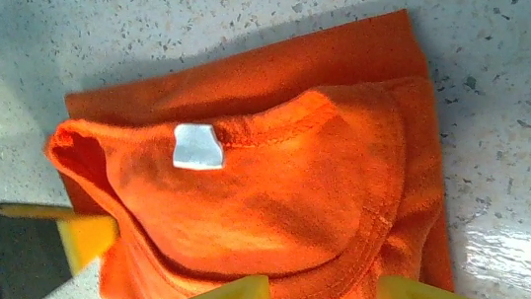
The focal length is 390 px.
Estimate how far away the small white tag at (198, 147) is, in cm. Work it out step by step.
Actual span ≈ 1.9 cm
Edge pixels: (198, 124), (198, 170)
Span in the image = 170 − 124 = 46 px
Distance from the camera = focal length × actual span / span in the image = 390 × 1.9 / 46 = 16.1 cm
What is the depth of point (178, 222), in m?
0.17
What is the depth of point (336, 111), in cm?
12.8
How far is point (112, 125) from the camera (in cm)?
18.7
